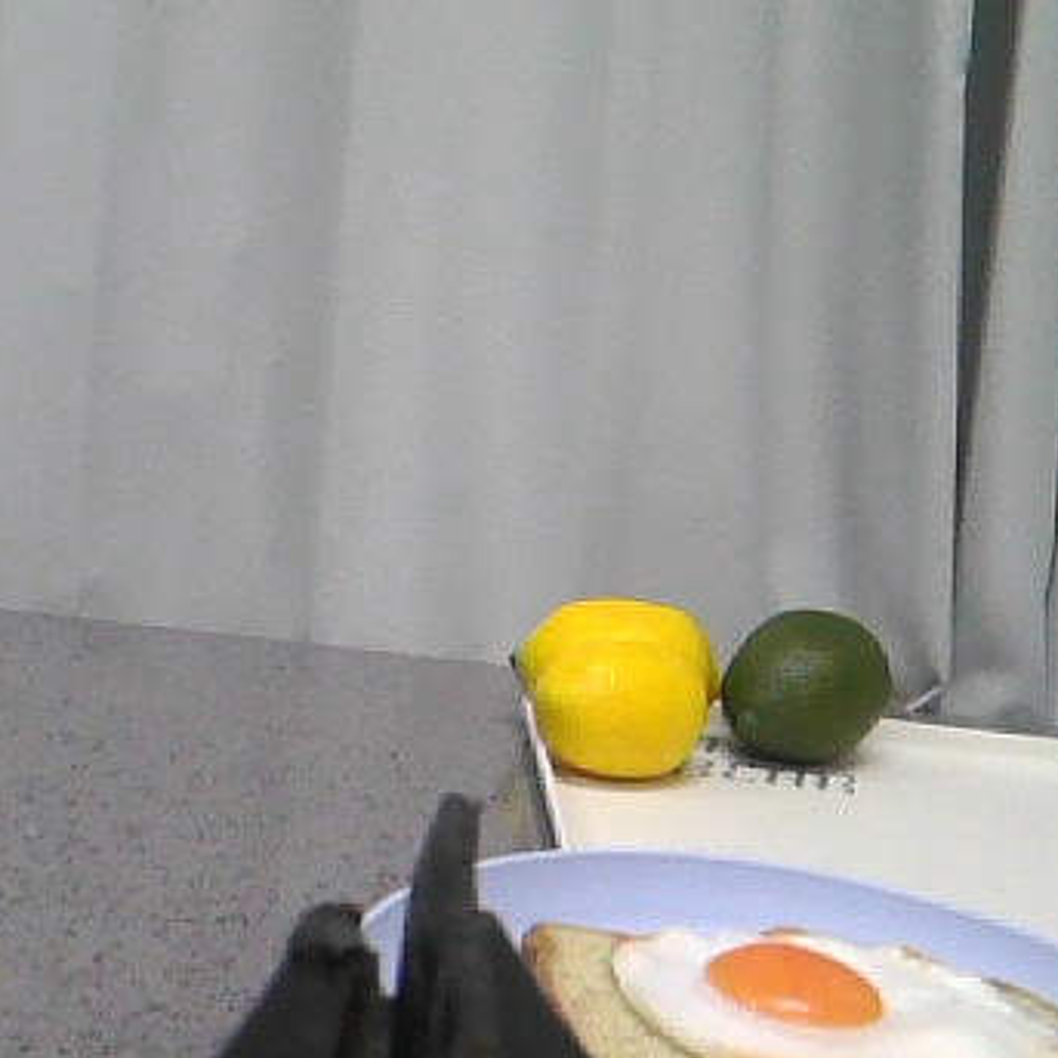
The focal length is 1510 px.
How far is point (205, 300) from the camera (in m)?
0.75
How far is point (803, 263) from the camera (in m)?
0.76
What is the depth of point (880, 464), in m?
0.78
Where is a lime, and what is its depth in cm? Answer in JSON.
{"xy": [806, 680], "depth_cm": 64.0}
